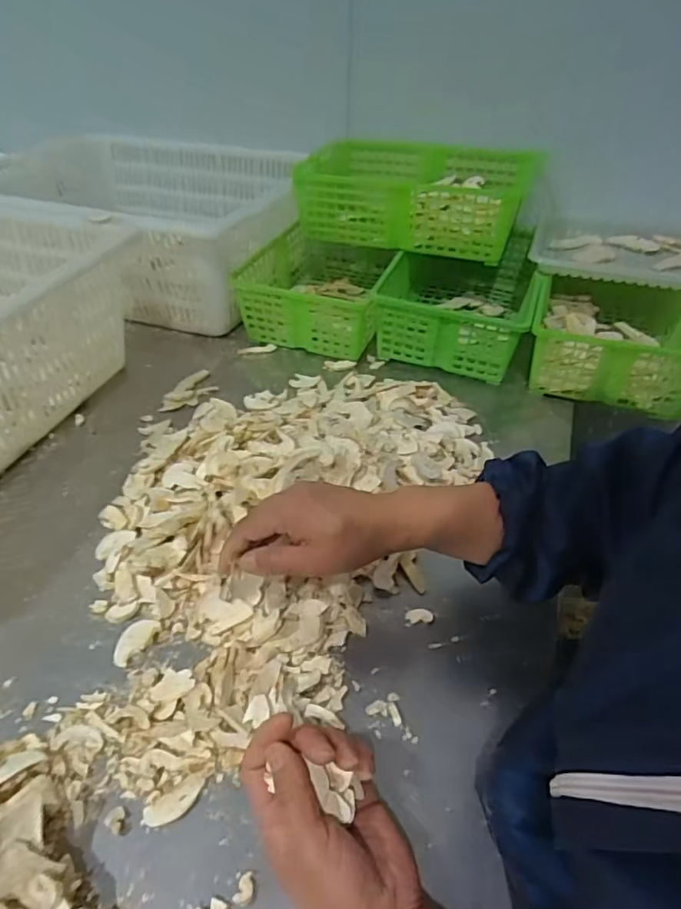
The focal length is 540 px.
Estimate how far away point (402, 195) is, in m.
0.819
